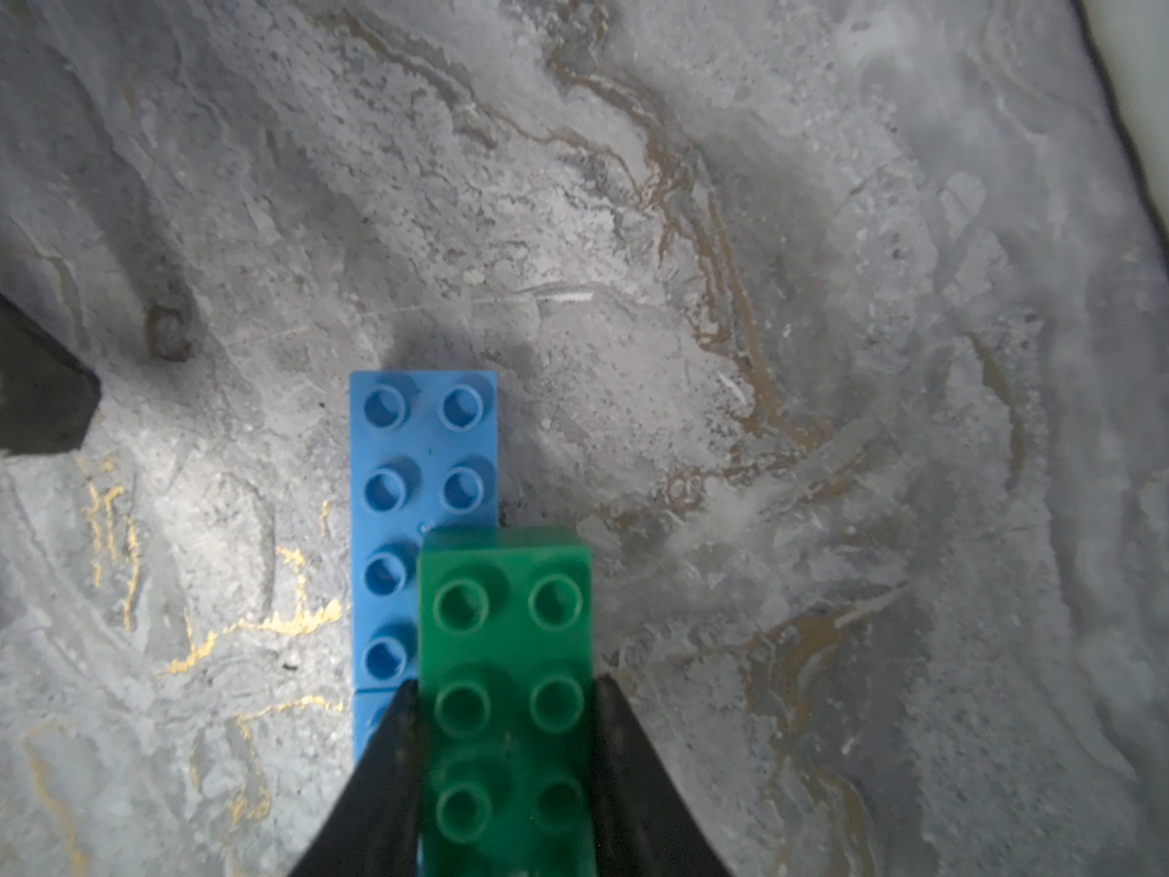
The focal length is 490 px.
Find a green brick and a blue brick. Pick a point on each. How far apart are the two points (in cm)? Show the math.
Green brick: at (502, 582), depth ≈ 7.9 cm
Blue brick: at (424, 436), depth ≈ 9.7 cm
Gap across the image ≈ 2.7 cm
Depth gap = 9.7 - 7.9 = 1.8 cm
Distance = √(gap across the image² + depth gap²) = √(2.7² + 1.8²) = 3.2 cm
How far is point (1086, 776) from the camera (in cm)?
12.8
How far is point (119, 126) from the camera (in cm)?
10.9
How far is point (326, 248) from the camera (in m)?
0.112
